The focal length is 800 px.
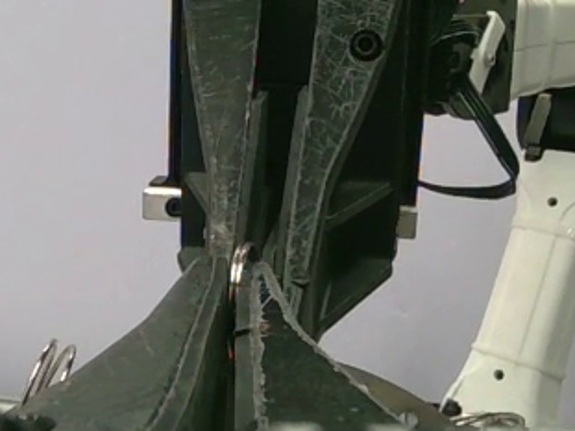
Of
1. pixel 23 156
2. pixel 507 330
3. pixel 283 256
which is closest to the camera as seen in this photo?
pixel 283 256

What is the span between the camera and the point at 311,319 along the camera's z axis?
0.550ft

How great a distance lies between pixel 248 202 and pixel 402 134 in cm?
6.1

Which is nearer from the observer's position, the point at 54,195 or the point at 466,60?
the point at 466,60

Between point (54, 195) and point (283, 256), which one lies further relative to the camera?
point (54, 195)

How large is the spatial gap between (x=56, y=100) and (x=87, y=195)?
0.350 ft

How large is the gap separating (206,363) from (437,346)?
781mm

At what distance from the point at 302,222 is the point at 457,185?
0.660 metres

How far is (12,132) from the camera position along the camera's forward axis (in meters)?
0.860

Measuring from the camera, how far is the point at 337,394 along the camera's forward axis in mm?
86

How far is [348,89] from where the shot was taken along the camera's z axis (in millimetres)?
182

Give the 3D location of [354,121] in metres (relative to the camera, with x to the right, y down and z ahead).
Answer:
(0.015, -0.021, 0.178)

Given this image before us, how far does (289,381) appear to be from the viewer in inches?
3.48

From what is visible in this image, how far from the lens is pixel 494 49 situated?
0.358 meters

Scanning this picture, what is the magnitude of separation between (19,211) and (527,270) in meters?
0.577

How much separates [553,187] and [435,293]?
324mm

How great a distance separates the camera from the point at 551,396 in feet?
1.695

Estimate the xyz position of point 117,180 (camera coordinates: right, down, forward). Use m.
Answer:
(-0.183, -0.038, 0.855)

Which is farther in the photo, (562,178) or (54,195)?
(54,195)

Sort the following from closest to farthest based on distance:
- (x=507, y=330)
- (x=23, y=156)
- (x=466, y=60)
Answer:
(x=466, y=60) < (x=507, y=330) < (x=23, y=156)

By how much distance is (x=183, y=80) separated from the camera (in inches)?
8.28

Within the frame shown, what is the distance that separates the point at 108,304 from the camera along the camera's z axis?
88.7cm

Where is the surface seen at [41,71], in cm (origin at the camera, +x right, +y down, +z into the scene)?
(-26.3, -15.4, 84.1)
